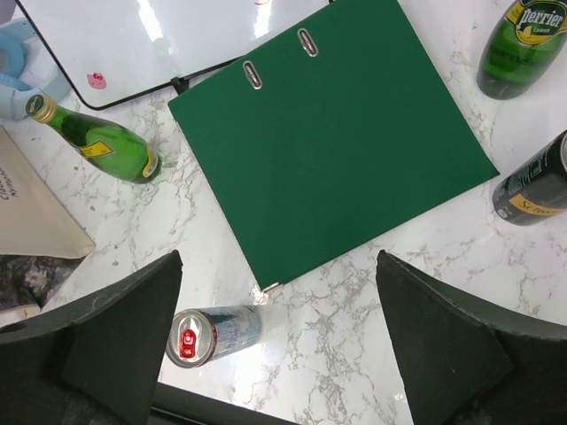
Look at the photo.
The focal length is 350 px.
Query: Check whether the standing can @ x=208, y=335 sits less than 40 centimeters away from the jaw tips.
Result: Yes.
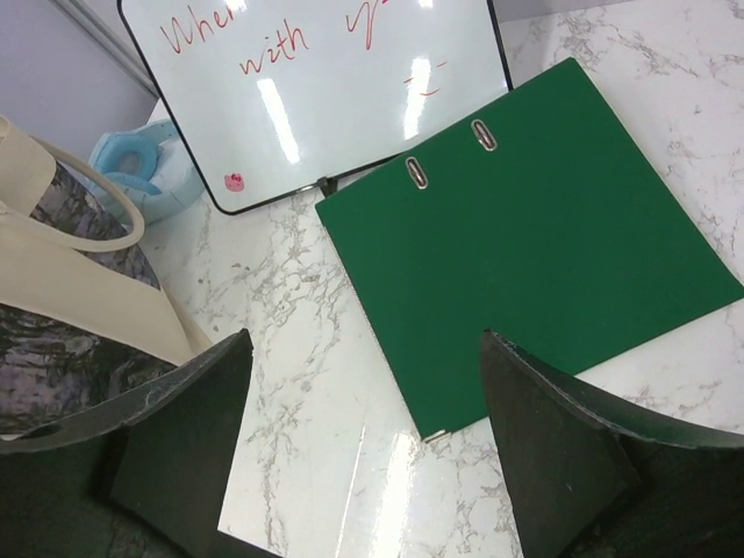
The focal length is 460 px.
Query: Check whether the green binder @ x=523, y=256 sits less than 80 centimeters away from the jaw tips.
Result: Yes.
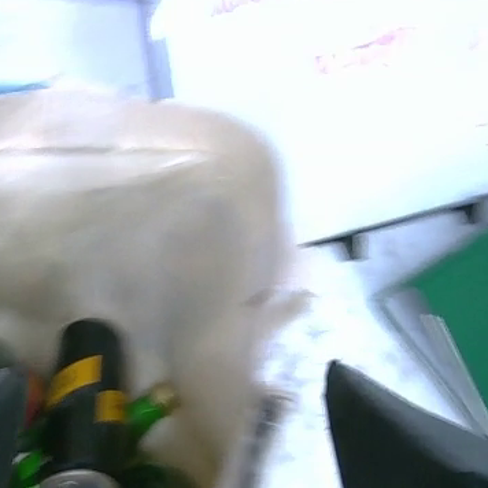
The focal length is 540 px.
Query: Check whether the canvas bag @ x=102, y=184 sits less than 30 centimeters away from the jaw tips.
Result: Yes.
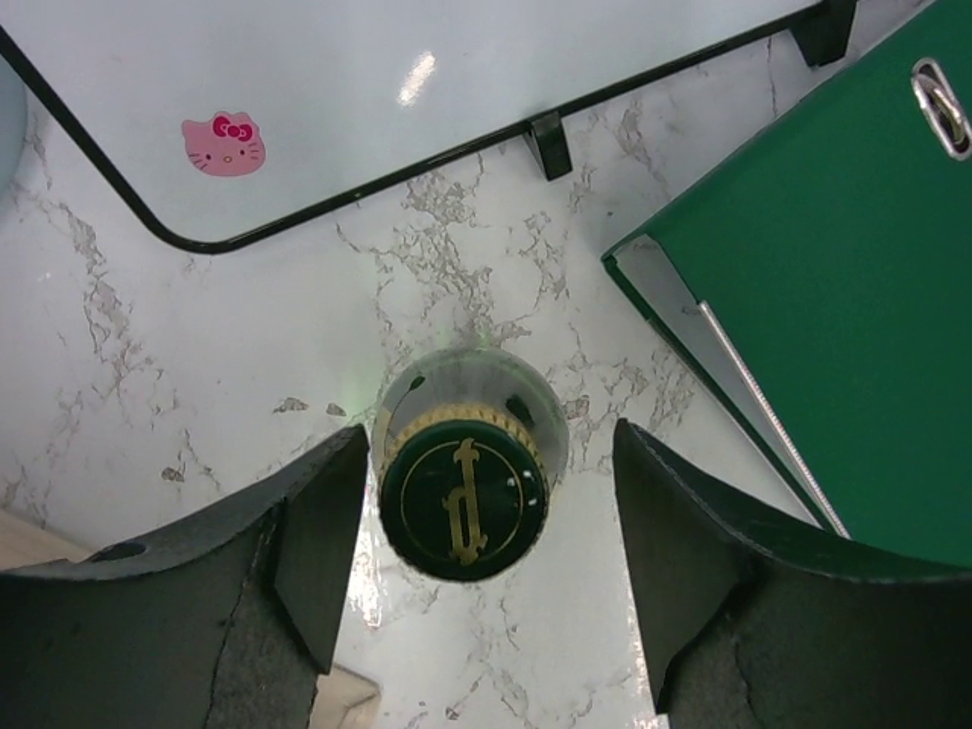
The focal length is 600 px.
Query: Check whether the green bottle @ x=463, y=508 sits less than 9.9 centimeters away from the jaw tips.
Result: Yes.
